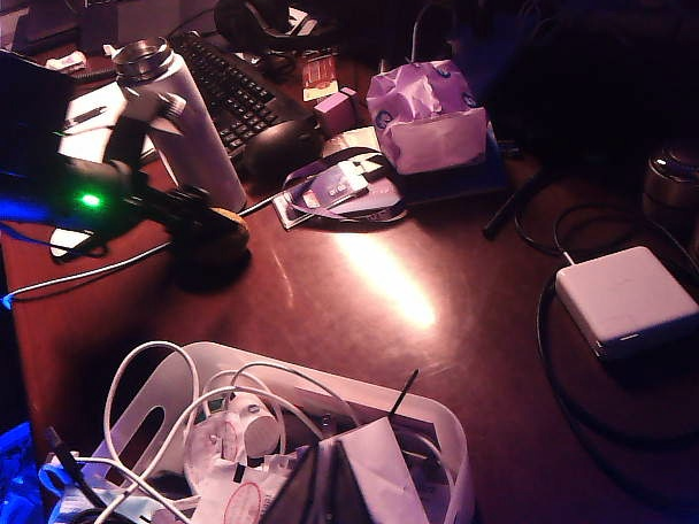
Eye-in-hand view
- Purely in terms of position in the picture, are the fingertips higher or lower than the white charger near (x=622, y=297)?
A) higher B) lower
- B
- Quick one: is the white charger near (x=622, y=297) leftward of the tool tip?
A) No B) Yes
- A
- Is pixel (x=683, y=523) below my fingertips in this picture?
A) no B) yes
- B
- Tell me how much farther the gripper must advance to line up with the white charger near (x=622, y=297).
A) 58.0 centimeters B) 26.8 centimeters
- B
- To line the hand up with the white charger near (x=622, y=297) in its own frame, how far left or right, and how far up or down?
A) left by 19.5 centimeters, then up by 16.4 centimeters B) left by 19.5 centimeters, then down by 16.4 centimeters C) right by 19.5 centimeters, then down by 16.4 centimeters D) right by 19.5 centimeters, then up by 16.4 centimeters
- C
